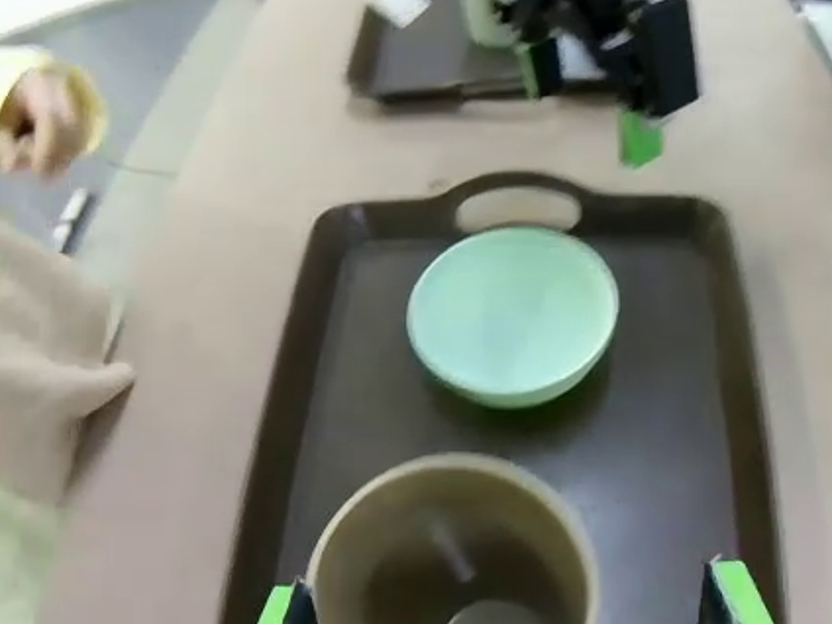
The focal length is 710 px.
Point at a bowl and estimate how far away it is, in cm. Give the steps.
Location: (511, 318)
Opposite edges: (407, 317), (617, 317)
Size in the image = 617 - 407 = 210 px
Physical size ~ 11.4 cm
Distance = focal length * physical size / size in the image = 710 * 11.4 / 210 = 38.5 cm
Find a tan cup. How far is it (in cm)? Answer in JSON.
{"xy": [454, 572], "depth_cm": 31.3}
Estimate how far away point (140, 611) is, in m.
0.371
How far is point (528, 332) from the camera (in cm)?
38.2
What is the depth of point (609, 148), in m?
0.538
